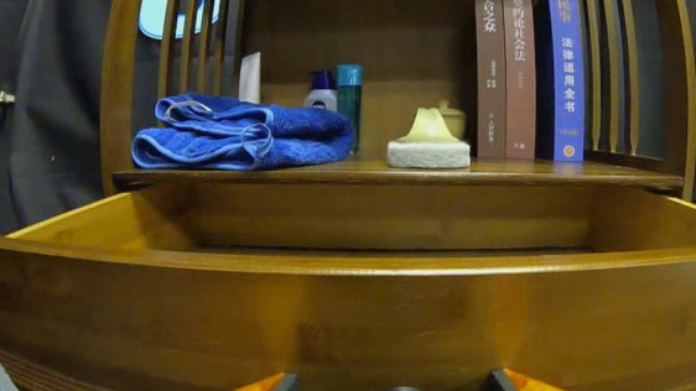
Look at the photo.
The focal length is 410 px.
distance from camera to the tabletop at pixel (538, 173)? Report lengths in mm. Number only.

291

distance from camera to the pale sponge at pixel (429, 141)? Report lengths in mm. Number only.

336

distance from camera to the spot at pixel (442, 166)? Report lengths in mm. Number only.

327

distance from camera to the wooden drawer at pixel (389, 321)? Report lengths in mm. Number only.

127

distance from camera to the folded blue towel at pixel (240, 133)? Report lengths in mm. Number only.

341

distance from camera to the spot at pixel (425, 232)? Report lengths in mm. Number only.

443

